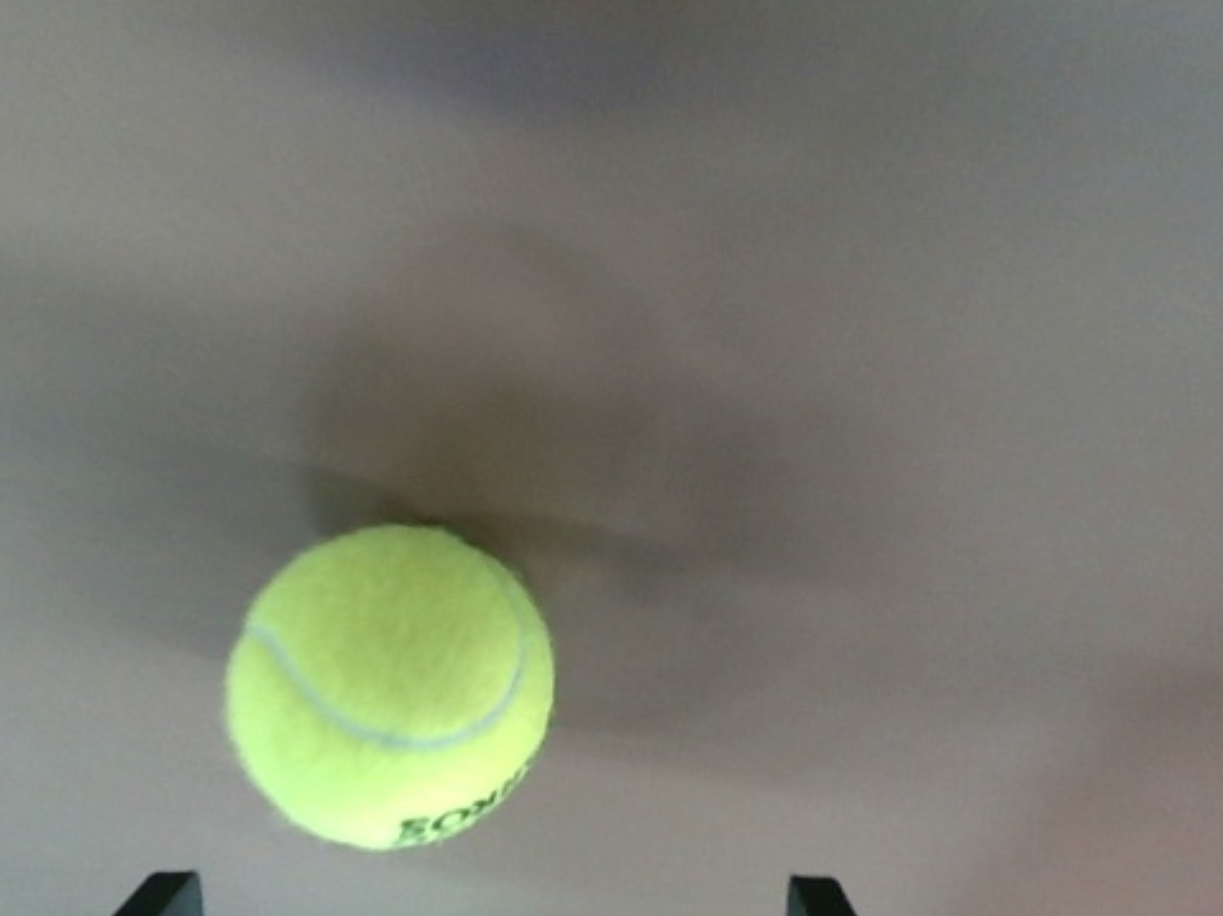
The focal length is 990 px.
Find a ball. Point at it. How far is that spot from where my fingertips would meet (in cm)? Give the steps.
Where the fingertips would meet: at (506, 899), depth ≈ 16.4 cm
Ball: at (392, 687), depth ≈ 18.2 cm
Ahead = object depth - fingertip depth = 18.2 - 16.4 = 1.8 cm
Right of the fingertips ≈ -2.2 cm
Down from the fingertips ≈ -3.3 cm
Total distance = sqrt(ahead^2 + right^2 + down^2) = sqrt(1.8^2 + (-2.2)^2 + (-3.3)^2) = 4.4 cm
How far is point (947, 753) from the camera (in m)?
0.262
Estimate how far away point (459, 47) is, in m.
0.158
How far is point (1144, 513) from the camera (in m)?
0.208
